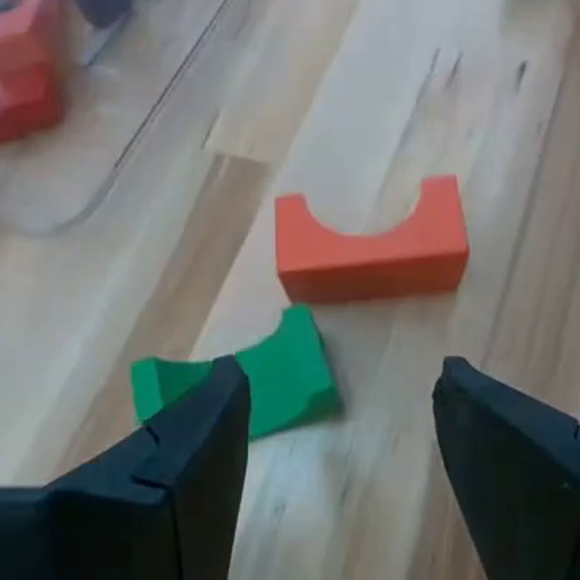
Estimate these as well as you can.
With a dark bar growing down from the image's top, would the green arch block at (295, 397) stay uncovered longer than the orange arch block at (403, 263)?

yes

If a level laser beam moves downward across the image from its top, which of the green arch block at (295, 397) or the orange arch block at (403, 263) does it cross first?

the orange arch block

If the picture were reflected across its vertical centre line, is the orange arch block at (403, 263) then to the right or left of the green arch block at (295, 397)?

left

